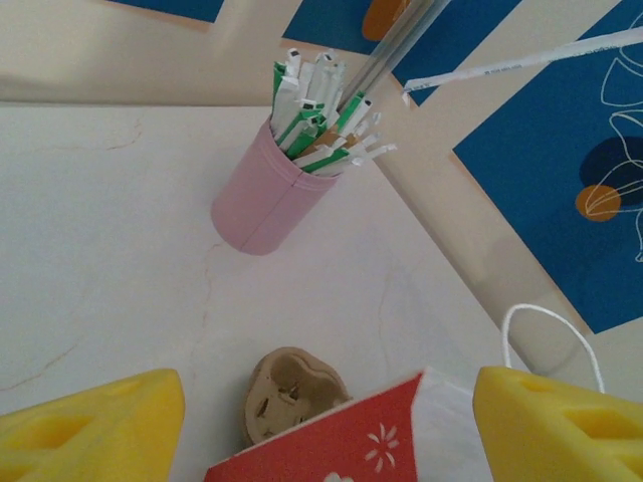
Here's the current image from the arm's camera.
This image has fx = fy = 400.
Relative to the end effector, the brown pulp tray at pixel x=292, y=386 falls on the left.
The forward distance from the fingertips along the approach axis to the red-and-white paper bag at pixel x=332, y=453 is 72 millimeters.
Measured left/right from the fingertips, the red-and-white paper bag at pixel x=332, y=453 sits 3 millimeters right.
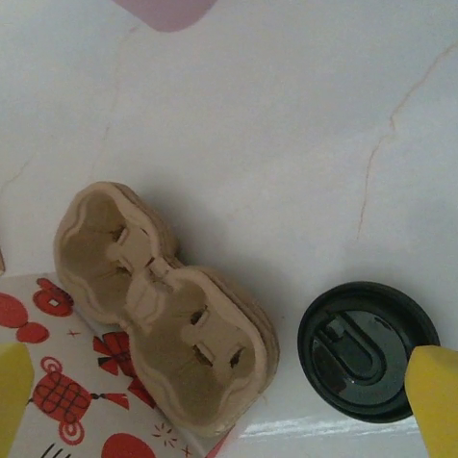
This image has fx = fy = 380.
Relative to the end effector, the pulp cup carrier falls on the left.
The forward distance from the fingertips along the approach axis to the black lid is 107 millimeters.
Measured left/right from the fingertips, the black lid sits 94 millimeters right.
